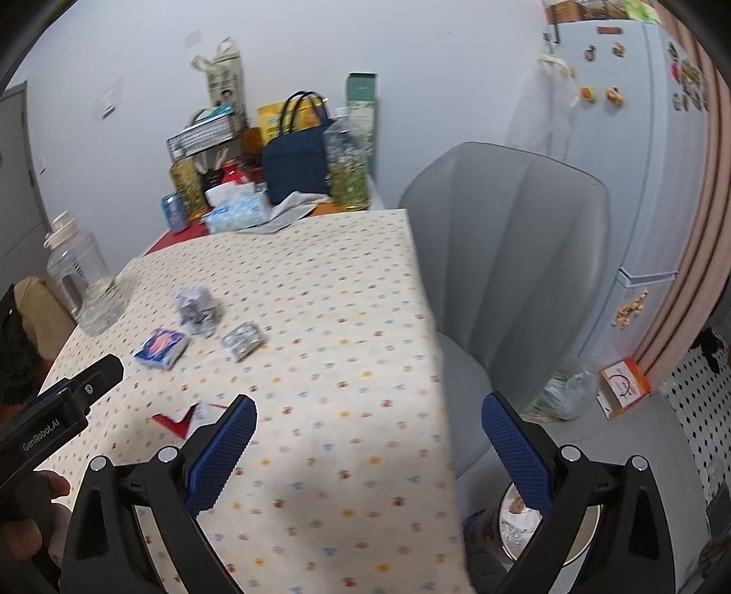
| range to the grey chair at (507, 255) (centimeters) | 51.1 |
| straight-line distance the grey chair at (507, 255) to the surface at (371, 459) (centimeters) | 46.8 |
| more distant: the surface at (181, 121) or the surface at (144, 379) | surface at (181, 121) |
| the surface at (243, 276) → the surface at (516, 118) length (centimeters) | 106.3 |
| the surface at (516, 118) depth beyond the surface at (371, 459) (centimeters) | 61.0 |
| range to the surface at (243, 276) (centimeters) | 42.8 |
| measured depth of the surface at (311, 349) (centimeters) | 29.5 |
